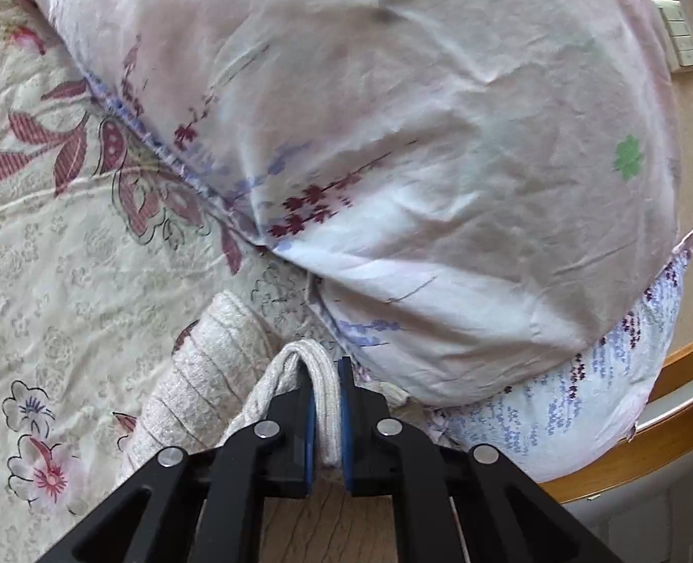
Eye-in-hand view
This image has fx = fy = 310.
estimated depth of the pink pillow at (406, 138):
10.0 centimetres
estimated depth of the spot at (121, 454):
7.6 centimetres
estimated depth of the spot at (84, 373):
7.5 centimetres
